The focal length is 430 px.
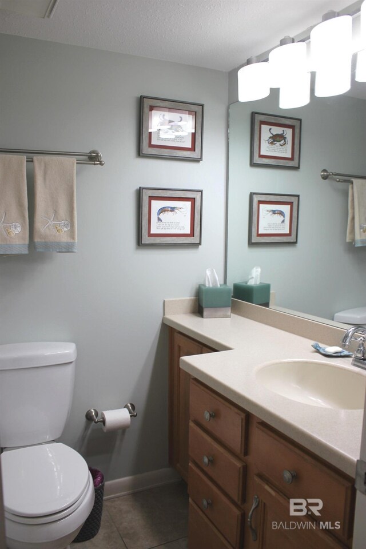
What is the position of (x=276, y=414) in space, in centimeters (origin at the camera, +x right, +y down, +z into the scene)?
(25, 38, 117)

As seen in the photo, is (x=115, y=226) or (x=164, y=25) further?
(x=115, y=226)

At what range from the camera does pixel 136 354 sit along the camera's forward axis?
234cm

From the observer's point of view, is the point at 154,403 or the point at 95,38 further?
the point at 154,403

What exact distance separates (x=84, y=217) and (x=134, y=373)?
2.86ft

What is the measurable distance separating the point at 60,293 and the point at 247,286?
38.0 inches

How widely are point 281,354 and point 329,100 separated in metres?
1.03

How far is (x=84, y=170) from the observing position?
2.11 m

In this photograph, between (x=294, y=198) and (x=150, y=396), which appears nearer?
(x=294, y=198)

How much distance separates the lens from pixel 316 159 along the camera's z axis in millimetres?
1819

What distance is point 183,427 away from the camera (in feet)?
7.34

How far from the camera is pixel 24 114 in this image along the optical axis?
1.98 m

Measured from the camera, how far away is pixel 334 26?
157 centimetres

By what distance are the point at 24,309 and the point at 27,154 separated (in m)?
0.72

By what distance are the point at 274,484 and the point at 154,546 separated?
3.38 feet

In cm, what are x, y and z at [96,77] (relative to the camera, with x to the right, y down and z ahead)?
(-42, -96, 210)

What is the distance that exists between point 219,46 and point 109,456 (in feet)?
7.01

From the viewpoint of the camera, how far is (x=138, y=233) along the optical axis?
2.26 meters

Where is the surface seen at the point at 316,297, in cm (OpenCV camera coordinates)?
(58, 10, 188)

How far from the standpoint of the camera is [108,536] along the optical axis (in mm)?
2010

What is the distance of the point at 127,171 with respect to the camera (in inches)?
86.8
